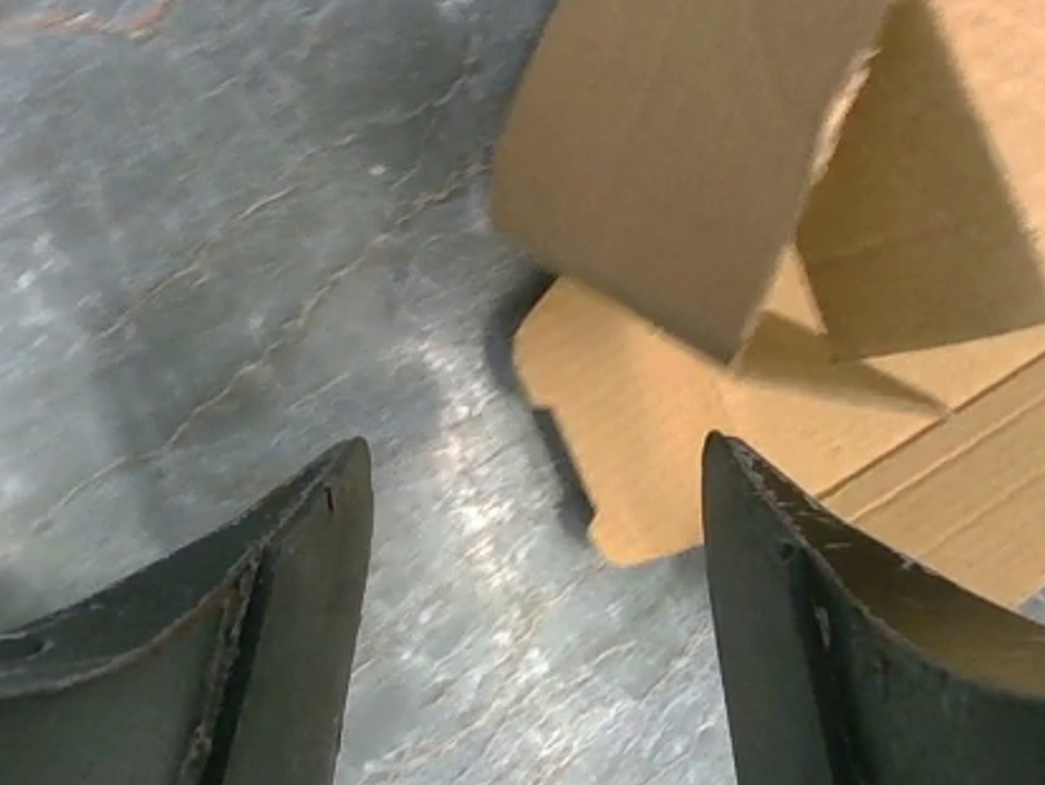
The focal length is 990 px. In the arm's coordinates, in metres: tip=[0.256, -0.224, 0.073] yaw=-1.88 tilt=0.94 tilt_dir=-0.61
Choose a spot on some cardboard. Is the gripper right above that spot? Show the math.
Cardboard: pixel (1028, 44)
Where the gripper would land: (422, 436)
Gap right in the image ≈ 0.049 m
Gap up in the image ≈ 0.056 m
Image right, in the arm's axes = (cos(yaw), sin(yaw)) = (cos(-1.88), sin(-1.88)) = (-0.304, -0.953)
Image up, in the arm's axes = (-sin(yaw), cos(yaw)) = (0.953, -0.304)
Move = gap right × image right + gap up × image up = 0.049 × (-0.304, -0.953) + 0.056 × (0.953, -0.304) = (0.038, -0.064) m
Target = tip + move = (0.256, -0.224) + (0.038, -0.064) = (0.294, -0.288) m
Length of the move = √(0.038² + (-0.064)²) = 0.074 m
Lined up (within 0.02 m)? 0.074 ≥ 0.02, so no
